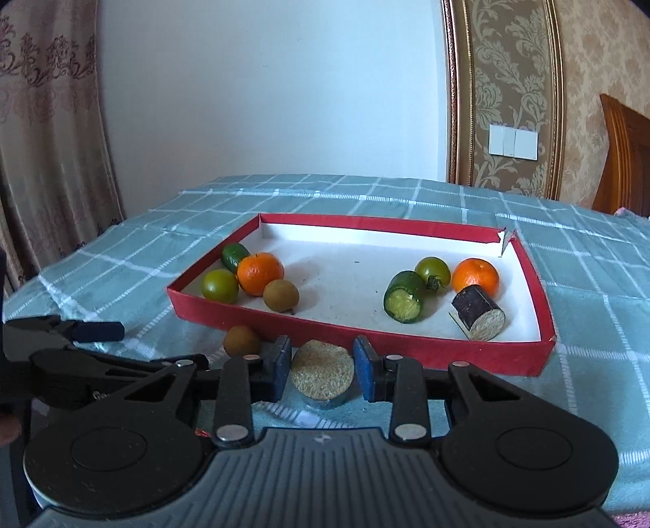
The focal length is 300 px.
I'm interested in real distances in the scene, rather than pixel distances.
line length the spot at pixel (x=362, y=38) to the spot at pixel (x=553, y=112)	63.1 cm
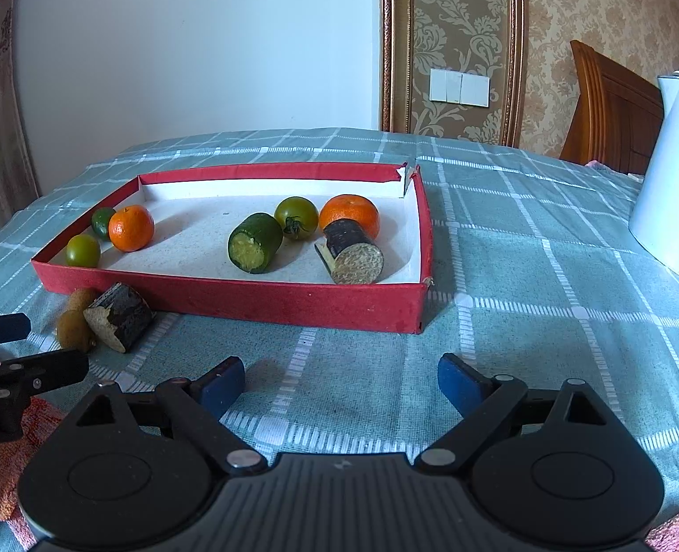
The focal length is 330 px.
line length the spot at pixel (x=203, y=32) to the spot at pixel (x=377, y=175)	78.6 cm
